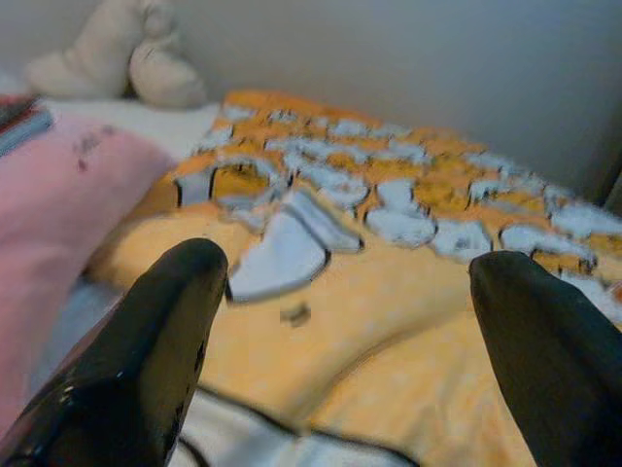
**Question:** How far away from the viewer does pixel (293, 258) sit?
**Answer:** approximately 35.1 centimetres

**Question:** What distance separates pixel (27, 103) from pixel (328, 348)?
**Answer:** approximately 34.7 centimetres

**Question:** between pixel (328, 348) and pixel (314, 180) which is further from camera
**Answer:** pixel (314, 180)

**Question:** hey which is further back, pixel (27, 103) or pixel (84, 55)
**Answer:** pixel (84, 55)

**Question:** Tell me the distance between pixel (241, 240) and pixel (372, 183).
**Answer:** approximately 37.7 centimetres

